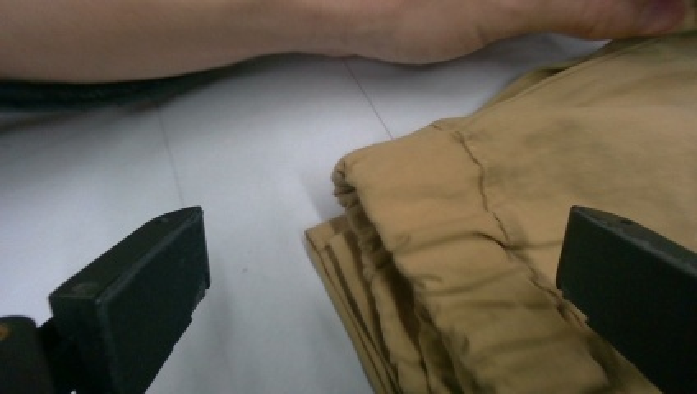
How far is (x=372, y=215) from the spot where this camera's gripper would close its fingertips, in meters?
0.016

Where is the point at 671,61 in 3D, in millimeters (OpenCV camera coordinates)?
(121, -51, 133)

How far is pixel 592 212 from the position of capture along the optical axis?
0.081 metres

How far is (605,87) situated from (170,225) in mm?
152

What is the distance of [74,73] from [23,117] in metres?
0.081

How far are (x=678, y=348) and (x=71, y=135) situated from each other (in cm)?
22.5

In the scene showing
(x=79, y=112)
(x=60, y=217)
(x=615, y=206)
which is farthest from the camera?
(x=79, y=112)

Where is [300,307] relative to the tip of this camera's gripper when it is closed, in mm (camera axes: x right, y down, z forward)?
(-26, 31, 15)

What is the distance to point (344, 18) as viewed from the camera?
0.129 m

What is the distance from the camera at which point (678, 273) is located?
0.208ft

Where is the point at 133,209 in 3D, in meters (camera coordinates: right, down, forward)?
(-0.090, 0.005, 0.149)

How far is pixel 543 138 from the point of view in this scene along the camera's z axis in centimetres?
11.0

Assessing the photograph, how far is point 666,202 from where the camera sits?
110mm

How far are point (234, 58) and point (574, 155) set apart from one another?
5.00 inches

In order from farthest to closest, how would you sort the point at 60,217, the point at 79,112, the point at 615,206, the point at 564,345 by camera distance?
1. the point at 79,112
2. the point at 60,217
3. the point at 615,206
4. the point at 564,345

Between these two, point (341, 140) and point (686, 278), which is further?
point (341, 140)

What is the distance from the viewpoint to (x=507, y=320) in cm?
8.3

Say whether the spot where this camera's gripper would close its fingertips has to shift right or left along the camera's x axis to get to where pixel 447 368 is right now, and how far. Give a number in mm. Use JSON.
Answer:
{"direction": "right", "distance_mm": 17}

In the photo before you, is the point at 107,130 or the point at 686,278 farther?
the point at 107,130

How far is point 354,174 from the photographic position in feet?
0.336

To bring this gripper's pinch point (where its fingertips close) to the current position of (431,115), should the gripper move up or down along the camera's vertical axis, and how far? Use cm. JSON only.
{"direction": "up", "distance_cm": 4.4}

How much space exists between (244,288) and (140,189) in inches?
2.62

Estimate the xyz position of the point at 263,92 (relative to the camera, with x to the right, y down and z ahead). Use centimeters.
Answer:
(-3.9, -5.0, 16.9)

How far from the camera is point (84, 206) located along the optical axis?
152 millimetres

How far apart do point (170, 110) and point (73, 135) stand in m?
0.048

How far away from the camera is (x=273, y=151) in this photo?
155 millimetres

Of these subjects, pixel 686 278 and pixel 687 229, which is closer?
pixel 686 278
